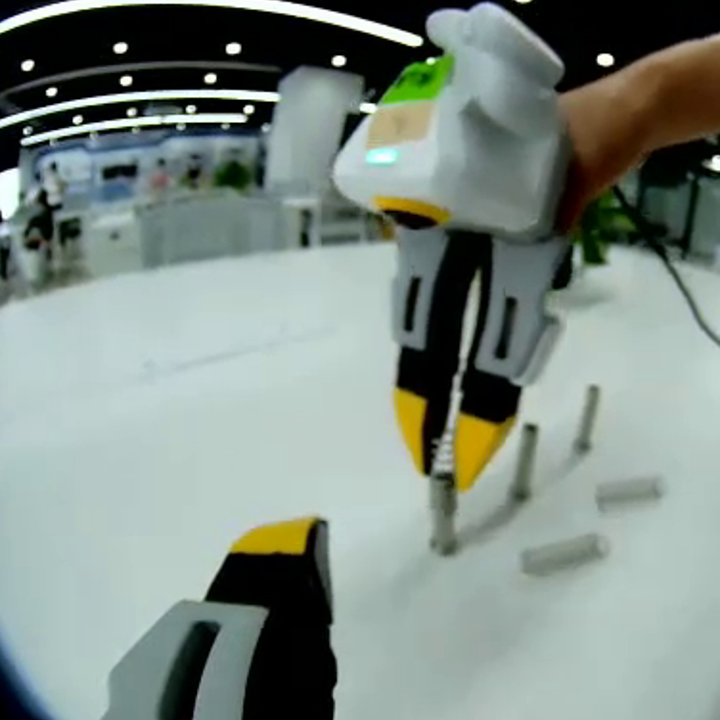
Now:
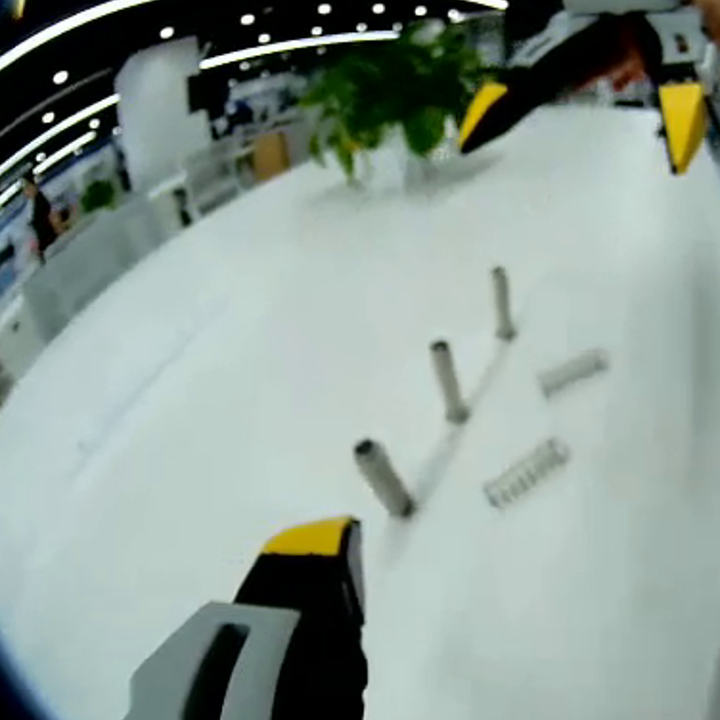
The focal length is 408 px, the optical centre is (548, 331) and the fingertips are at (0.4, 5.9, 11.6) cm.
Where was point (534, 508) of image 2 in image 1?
[564, 587]
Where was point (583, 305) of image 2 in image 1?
[656, 441]
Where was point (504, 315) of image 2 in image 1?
[586, 427]
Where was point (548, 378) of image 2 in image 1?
[607, 489]
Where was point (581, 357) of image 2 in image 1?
[642, 478]
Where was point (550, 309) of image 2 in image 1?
[627, 436]
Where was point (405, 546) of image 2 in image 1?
[436, 577]
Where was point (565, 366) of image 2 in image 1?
[626, 482]
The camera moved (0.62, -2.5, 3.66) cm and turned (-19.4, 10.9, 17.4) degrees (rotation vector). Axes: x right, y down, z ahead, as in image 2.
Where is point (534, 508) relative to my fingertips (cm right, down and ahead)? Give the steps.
Same point in image 1: (564, 587)
Lens distortion: too large to triangulate
Depth: about 20.1 cm
Right of the camera: about -0.8 cm
Down from the camera: about 9.3 cm
Offset = (right, down, depth) - fingertips = (-0.8, 9.3, 20.1) - (0.4, 5.9, 11.6) = (-1.2, 3.4, 8.5) cm
Between the fingers? no
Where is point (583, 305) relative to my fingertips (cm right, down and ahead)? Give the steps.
Same point in image 1: (656, 441)
Lens distortion: too large to triangulate
Depth: about 35.1 cm
Right of the camera = (x - centre x) * depth / focal length = (583 - 548) * 35.1 / 408 = 3.0 cm
Down from the camera = (y - centre y) * depth / focal length = (305 - 331) * 35.1 / 408 = -2.2 cm
Offset = (right, down, depth) - fingertips = (3.0, -2.2, 35.1) - (0.4, 5.9, 11.6) = (2.6, -8.1, 23.5) cm
Between the fingers? no
